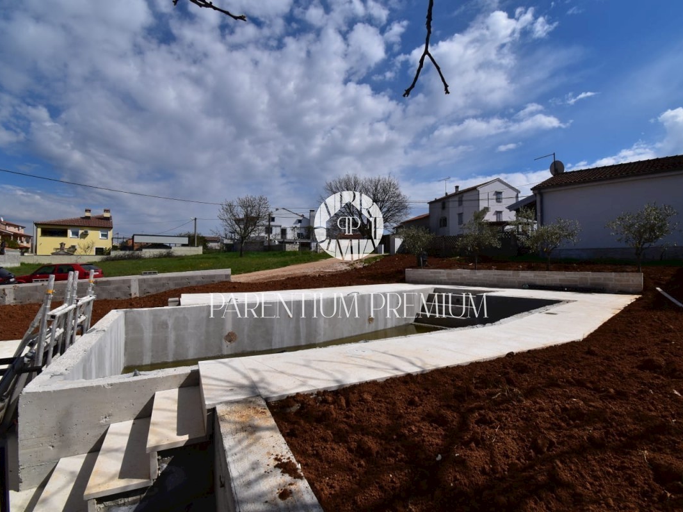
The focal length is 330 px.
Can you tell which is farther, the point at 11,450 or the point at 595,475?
the point at 11,450

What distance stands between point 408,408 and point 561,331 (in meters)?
3.92

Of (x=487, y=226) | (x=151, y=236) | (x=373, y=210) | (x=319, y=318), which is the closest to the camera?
(x=319, y=318)

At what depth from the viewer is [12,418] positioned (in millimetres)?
3414

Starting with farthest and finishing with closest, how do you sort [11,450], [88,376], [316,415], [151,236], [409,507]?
[151,236] → [88,376] → [11,450] → [316,415] → [409,507]

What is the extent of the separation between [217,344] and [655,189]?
1768cm

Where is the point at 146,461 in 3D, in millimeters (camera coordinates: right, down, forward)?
(-1449, 1537, 2526)

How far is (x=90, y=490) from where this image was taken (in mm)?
2226

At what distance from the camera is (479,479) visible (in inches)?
66.1

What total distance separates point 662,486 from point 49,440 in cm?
407

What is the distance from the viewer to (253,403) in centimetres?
262

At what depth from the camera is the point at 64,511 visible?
7.85 ft

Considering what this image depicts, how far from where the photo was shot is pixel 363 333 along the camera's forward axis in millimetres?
9518

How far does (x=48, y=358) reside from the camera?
3.68 meters

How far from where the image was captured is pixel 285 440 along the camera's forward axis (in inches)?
81.4

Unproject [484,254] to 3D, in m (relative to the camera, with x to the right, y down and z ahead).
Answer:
(8.13, -0.08, 18.79)

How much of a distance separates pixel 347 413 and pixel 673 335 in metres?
4.89

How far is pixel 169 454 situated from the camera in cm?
247

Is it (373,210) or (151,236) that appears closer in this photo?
(373,210)

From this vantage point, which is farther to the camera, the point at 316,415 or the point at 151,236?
the point at 151,236

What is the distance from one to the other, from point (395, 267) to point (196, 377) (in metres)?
14.8

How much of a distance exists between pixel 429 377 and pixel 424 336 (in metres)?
1.97

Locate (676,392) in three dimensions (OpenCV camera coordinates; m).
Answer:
(2.57, 1.04, 2.50)
